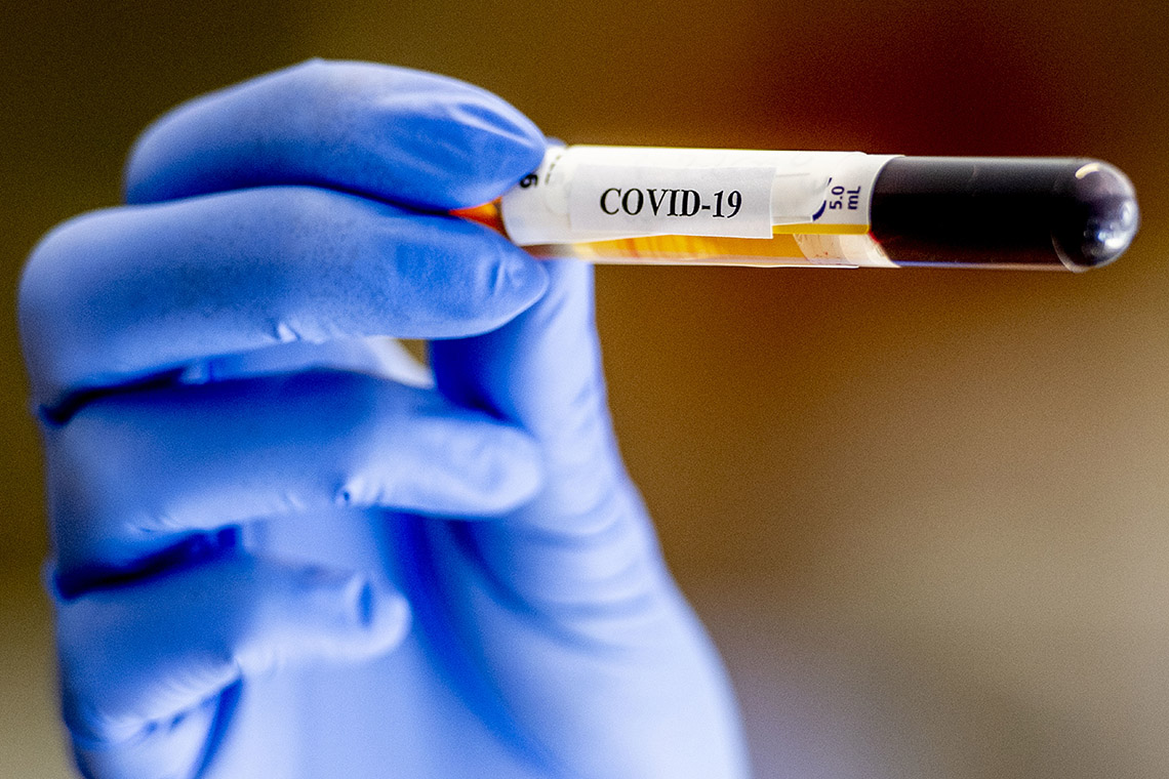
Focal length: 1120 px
[request] In terms of depth, which comes first from the camera: the rounded tube end at (x=1094, y=216) or the point at (x=616, y=542)?
[reply] rounded tube end at (x=1094, y=216)
[request] Is the white label on tube at (x=687, y=192) in front of the point at (x=471, y=588), as seen from the camera? (yes/no)
[reply] yes
[request] Which lies at a shorter distance from the camera: the point at (x=98, y=557) or the test tube at (x=817, y=207)?
[reply] test tube at (x=817, y=207)
[request] I'd like the distance from the camera to the point at (x=362, y=394). Measure in metres. Number only.
[reply] 0.173
[request] The white label on tube at (x=687, y=192) to the rounded tube end at (x=1094, y=216), how far? Measure in metres. Number only.
[reply] 0.047
[request] Find the real distance, not the image one, between the point at (x=362, y=394) and the test tube at (x=817, y=207). Measure in metres. Number only.
[reply] 0.076
